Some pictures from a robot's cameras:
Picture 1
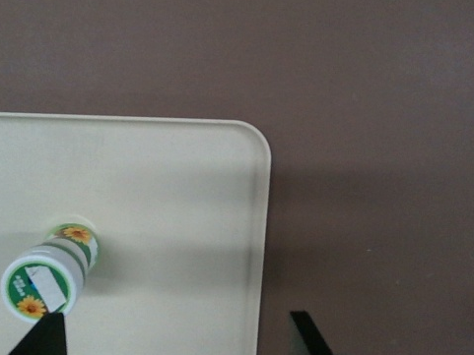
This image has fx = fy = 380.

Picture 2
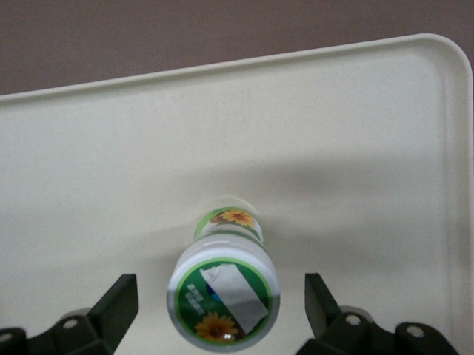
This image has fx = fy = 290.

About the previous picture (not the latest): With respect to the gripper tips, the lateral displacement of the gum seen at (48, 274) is ten centimetres to the left.
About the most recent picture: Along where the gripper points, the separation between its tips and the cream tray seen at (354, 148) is six centimetres.
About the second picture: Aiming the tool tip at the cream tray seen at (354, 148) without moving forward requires nine centimetres to the right and seven centimetres up.
